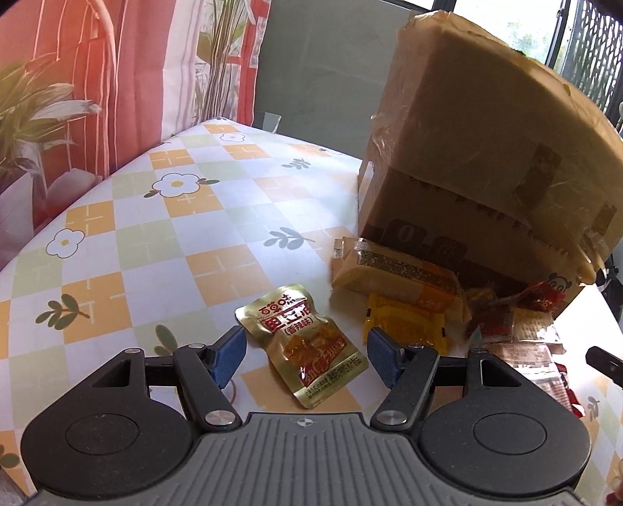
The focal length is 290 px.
deeper of the point at [396, 372] and the point at [530, 365]: point at [530, 365]
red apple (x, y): can't see any red apple
can see the gold snack pouch: yes
worktop visible: yes
